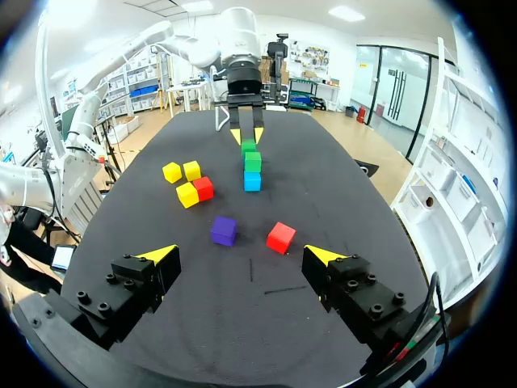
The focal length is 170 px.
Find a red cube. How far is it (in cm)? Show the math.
Location: (280, 238)
Edges: (270, 232), (290, 243)
Apparent span = √((290 - 270)² + (243 - 232)²) = 23 px
Actual span ≈ 3.1 cm
Distance = focal length × actual span / apparent span = 170 × 3.1 / 23 = 22.9 cm
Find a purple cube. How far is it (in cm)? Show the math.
Location: (223, 232)
Edges: (211, 228), (235, 234)
Apparent span = √((235 - 211)² + (234 - 228)²) = 25 px
Actual span ≈ 3.4 cm
Distance = focal length × actual span / apparent span = 170 × 3.4 / 25 = 23.1 cm
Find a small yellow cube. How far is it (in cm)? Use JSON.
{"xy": [171, 170], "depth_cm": 33.8}
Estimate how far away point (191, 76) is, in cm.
340.3
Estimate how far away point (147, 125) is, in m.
2.923
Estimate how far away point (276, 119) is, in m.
0.686
